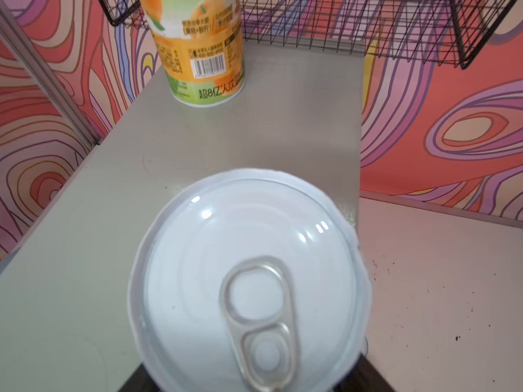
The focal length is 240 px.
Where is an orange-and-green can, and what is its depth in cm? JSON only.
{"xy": [204, 54], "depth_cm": 18.2}
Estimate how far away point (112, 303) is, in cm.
13.4
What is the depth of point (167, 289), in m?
0.084
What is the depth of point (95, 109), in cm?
66.7
